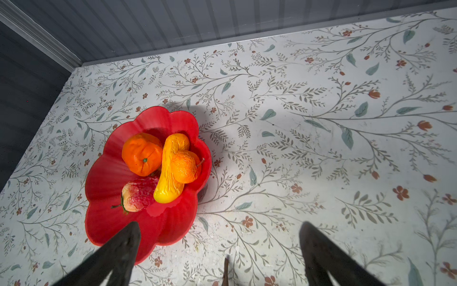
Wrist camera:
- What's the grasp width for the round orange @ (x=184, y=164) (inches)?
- 2.0 in
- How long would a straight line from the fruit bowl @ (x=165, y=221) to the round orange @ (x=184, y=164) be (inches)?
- 4.0 in
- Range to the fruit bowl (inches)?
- 10.8 in
